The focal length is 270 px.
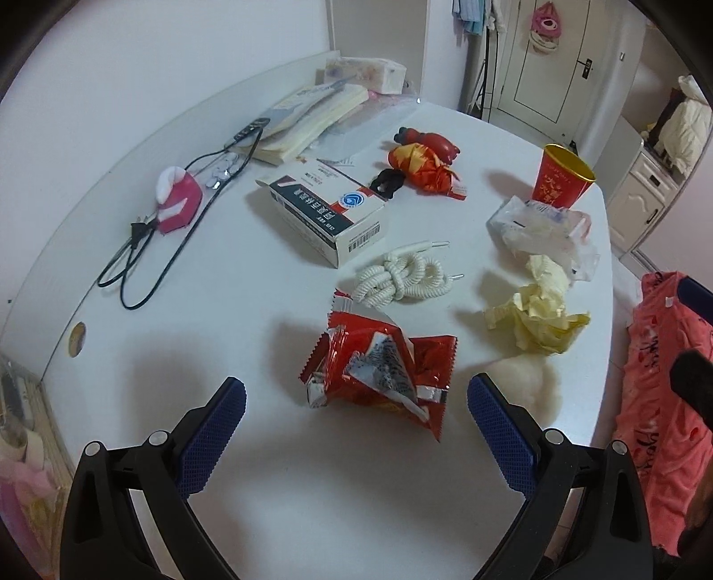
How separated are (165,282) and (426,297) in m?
0.262

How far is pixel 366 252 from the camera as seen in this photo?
24.8 centimetres

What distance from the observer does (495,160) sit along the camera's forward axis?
324mm

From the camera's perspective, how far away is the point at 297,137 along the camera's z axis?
30.5cm

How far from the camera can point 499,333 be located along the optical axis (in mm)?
208

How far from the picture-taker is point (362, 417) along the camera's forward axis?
0.184 meters

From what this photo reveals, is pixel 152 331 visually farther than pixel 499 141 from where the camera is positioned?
No

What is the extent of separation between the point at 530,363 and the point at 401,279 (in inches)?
4.77

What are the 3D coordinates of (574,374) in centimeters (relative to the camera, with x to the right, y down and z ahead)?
(20.1, 6.1, 18.5)

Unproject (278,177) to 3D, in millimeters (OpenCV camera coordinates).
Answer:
(-75, -128, 242)

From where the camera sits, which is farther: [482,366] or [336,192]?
[336,192]

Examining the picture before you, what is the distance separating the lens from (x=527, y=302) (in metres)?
0.184

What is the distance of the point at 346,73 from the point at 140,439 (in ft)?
1.956

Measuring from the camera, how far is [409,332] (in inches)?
8.34

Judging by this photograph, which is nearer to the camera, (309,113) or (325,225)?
(325,225)

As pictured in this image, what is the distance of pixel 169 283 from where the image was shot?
0.792ft

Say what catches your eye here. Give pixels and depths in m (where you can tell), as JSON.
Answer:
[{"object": "coiled white cord", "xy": [397, 279]}, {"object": "torn red snack wrapper", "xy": [379, 370], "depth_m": 0.164}, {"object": "white table", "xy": [223, 321], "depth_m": 0.221}]
